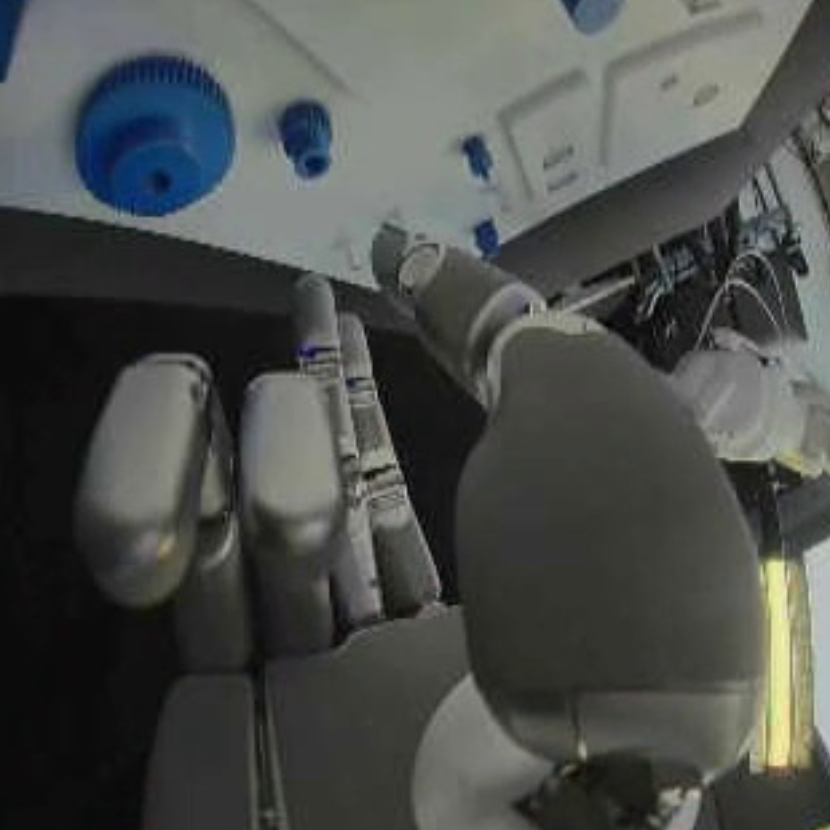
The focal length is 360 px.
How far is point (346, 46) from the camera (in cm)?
10.4
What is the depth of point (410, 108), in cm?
14.8
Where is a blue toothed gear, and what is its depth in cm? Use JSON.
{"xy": [156, 135], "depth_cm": 8.1}
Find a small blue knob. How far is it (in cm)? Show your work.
Location: (303, 129)
Opposite edges: (305, 103), (305, 178)
Size in pixels = 178 - 103 = 75 px
Actual size ≈ 2.6 cm
Depth = focal length * actual size / size in pixels = 360 * 2.6 / 75 = 12.5 cm
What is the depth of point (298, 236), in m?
0.20
